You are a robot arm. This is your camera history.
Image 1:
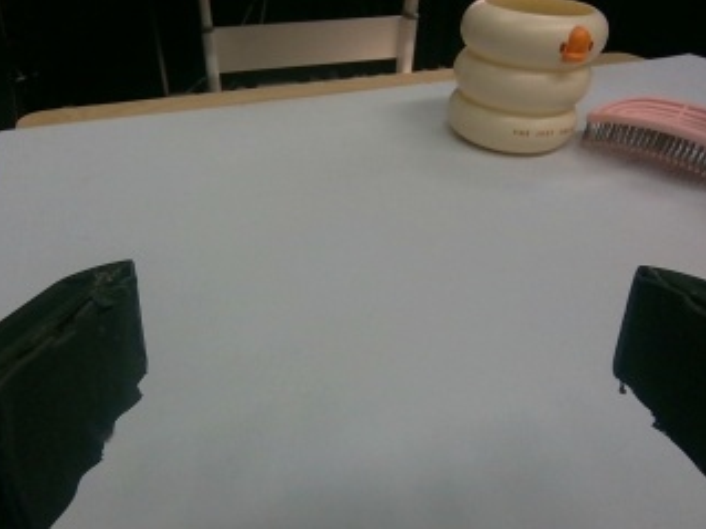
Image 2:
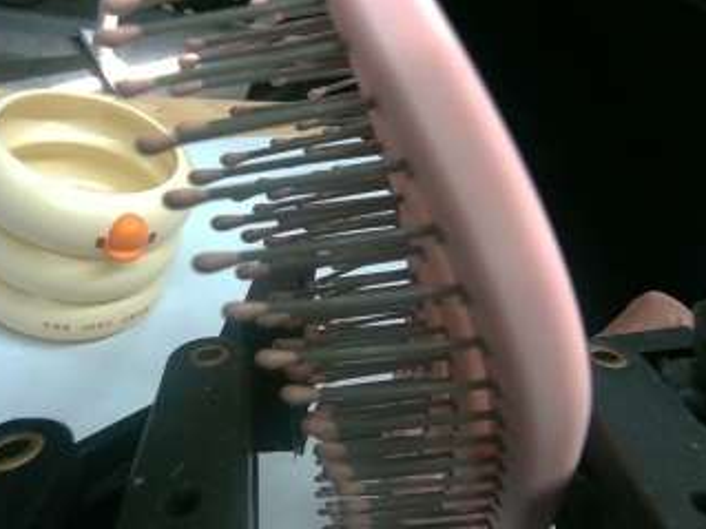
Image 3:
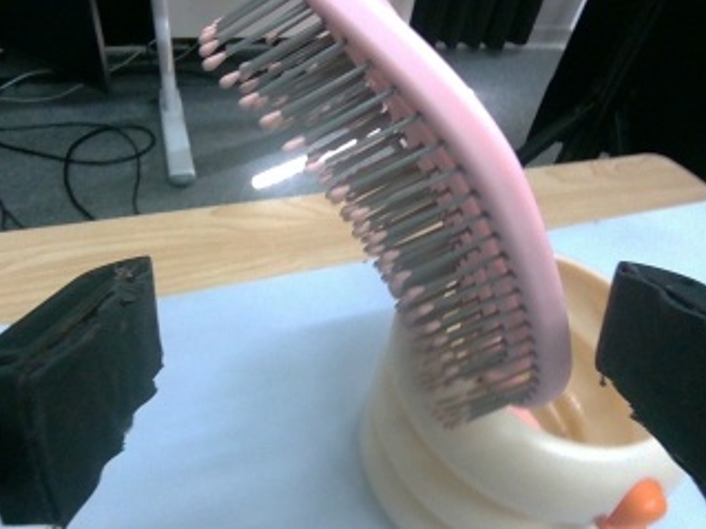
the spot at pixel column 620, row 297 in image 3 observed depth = 89 mm
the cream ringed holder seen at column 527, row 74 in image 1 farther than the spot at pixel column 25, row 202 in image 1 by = 48 mm
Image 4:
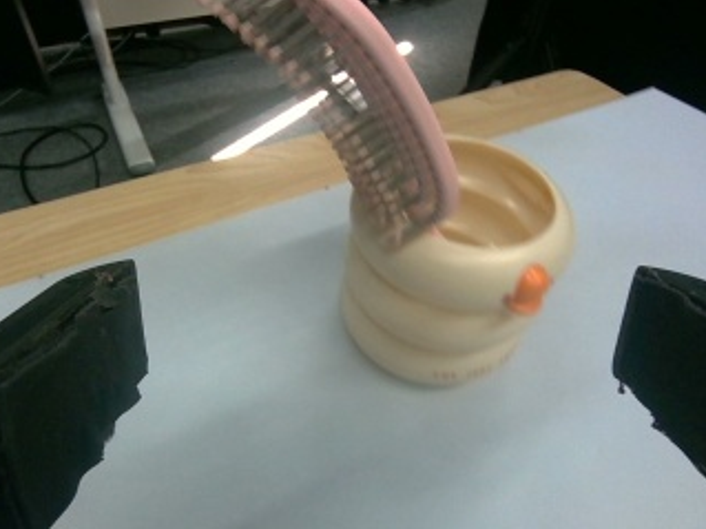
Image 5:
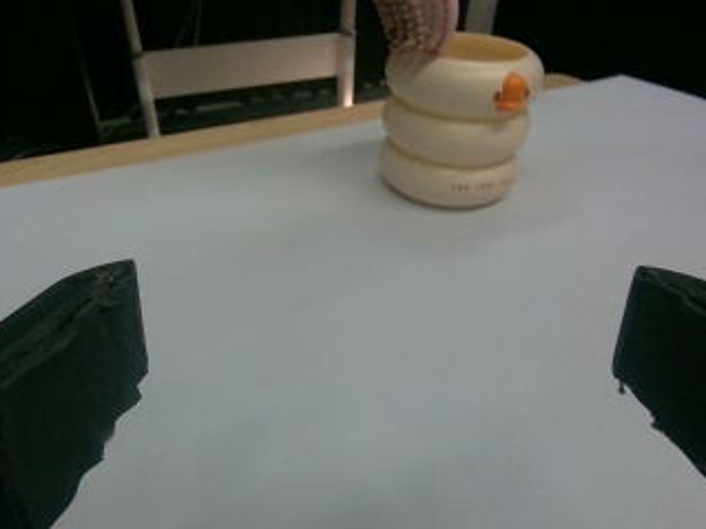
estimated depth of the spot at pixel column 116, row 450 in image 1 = 171 mm
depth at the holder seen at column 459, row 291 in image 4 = 196 mm
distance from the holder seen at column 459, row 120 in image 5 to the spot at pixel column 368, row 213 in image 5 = 84 mm
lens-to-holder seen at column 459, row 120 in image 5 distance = 305 mm
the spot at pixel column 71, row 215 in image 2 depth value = 192 mm
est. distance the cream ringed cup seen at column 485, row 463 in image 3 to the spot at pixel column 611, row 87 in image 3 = 1348 mm
